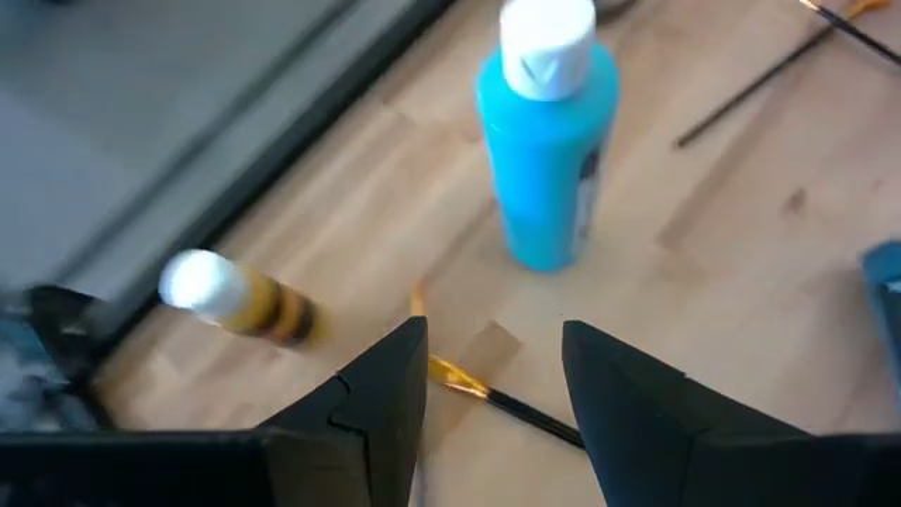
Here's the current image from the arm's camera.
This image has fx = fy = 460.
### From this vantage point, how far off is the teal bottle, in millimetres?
139 millimetres

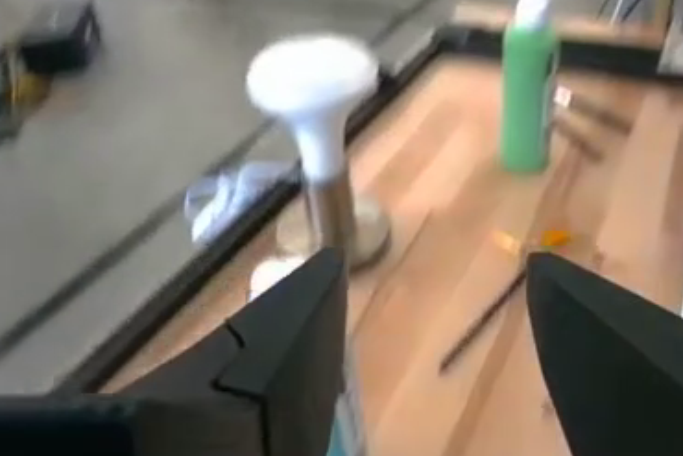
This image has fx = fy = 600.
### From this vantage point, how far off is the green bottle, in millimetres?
482 millimetres

